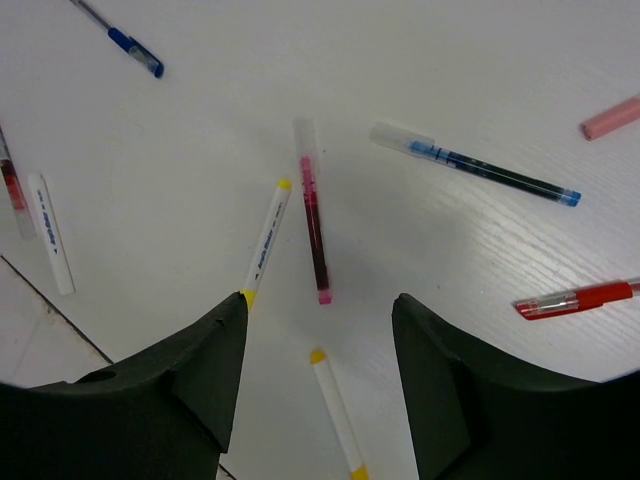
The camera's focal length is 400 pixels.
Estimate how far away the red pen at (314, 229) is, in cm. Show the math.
True size ≈ 14.3 cm
Edges: (303, 118), (322, 304)
Size in the image = √((322 − 303)² + (304 − 118)²) = 187 px
Depth = focal length × true size ÷ size in the image = 400 × 14.3 ÷ 187 = 30.6 cm
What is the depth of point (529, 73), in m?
0.25
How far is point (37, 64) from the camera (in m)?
0.38
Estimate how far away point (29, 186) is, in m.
0.39
